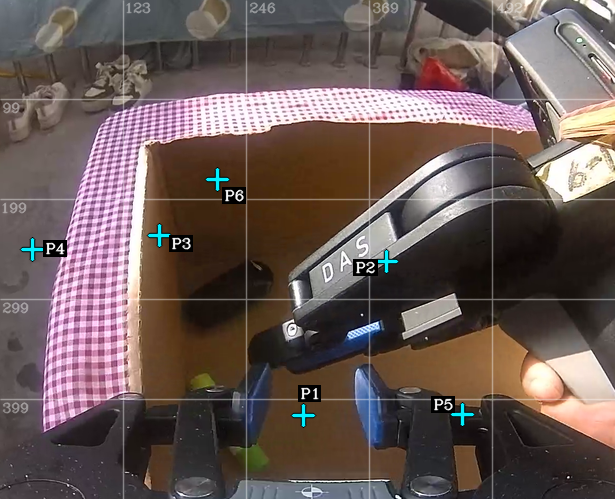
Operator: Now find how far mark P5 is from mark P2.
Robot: 46 millimeters
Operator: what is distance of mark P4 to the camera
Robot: 788 millimeters
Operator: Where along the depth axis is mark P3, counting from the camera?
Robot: 188 millimeters
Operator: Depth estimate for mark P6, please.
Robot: 222 millimeters
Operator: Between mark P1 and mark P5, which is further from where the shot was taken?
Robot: mark P1
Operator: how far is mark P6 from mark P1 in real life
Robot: 142 millimeters
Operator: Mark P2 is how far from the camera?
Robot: 108 millimeters
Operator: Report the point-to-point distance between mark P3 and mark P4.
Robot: 835 millimeters
